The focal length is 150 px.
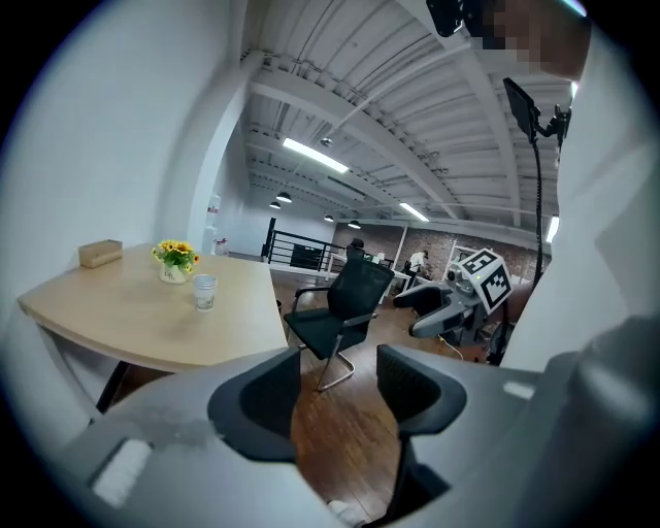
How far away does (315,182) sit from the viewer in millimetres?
4560

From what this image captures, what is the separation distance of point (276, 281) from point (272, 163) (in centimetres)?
340.2

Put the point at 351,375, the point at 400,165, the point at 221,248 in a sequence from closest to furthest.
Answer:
the point at 351,375 < the point at 400,165 < the point at 221,248

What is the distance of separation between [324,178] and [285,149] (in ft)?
4.13

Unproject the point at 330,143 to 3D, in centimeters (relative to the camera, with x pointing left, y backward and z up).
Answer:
(3.8, -185.9, 172.8)

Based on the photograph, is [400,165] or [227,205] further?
[227,205]

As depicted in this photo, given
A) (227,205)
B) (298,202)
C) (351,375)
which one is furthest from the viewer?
(298,202)

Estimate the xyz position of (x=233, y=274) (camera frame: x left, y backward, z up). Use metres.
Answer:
(0.546, -0.770, -0.045)

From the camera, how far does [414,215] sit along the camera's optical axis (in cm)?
468.8

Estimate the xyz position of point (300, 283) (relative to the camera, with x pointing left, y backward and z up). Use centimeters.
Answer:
(75.4, -354.5, -38.4)

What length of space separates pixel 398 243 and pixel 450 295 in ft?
17.28

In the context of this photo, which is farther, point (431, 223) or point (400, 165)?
point (431, 223)

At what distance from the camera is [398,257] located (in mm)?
5033

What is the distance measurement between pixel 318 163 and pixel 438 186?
273.8 centimetres

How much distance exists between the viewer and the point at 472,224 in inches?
122.39

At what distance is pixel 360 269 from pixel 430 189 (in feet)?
8.56

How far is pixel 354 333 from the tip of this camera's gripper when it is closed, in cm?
105.3

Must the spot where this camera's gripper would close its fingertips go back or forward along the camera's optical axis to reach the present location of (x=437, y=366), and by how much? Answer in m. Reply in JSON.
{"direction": "back", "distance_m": 0.042}

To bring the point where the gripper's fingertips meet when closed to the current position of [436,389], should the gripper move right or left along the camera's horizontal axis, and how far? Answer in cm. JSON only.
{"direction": "right", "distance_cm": 4.0}

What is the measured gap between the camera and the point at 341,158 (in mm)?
2998

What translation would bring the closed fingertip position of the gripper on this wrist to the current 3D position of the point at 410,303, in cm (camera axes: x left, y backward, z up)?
(-14.6, -17.6, -2.0)

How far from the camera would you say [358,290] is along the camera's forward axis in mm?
1199

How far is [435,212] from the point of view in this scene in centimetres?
407.1

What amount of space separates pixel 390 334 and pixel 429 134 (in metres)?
3.00

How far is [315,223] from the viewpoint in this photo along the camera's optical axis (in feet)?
16.80

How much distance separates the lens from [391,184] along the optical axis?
3547 mm

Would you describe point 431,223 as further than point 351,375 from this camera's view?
Yes
